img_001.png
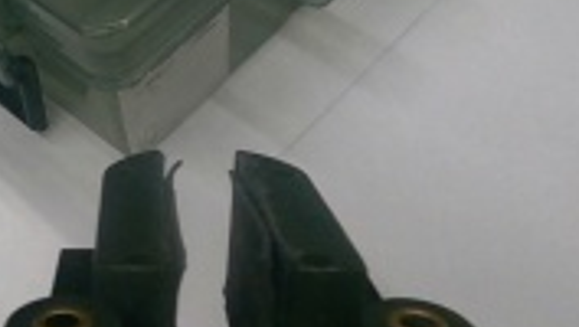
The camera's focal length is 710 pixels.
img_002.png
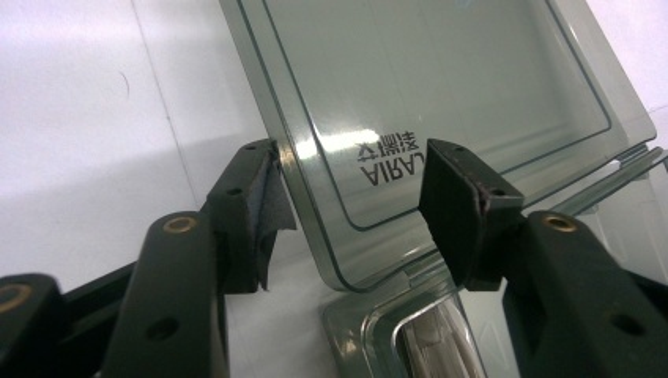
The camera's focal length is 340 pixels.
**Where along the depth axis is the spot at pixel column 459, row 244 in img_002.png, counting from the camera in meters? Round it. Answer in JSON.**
{"value_m": 0.08}

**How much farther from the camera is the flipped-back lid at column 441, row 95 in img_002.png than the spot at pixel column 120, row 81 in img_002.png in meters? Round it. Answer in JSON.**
{"value_m": 0.06}

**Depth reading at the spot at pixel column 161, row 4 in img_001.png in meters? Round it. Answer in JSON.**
{"value_m": 0.14}

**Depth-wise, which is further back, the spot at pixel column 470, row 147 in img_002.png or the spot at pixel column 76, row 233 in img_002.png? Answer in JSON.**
{"value": "spot at pixel column 470, row 147 in img_002.png"}

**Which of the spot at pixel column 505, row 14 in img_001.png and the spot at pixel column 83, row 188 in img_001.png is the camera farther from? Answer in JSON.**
{"value": "spot at pixel column 505, row 14 in img_001.png"}

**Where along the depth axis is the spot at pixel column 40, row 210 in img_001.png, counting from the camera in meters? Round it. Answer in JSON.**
{"value_m": 0.16}

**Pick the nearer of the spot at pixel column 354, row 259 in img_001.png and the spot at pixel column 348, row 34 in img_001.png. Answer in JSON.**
{"value": "spot at pixel column 354, row 259 in img_001.png"}

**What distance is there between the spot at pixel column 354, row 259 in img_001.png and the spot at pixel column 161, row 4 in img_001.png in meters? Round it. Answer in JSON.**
{"value_m": 0.08}

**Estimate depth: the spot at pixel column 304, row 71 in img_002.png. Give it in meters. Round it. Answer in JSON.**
{"value_m": 0.13}

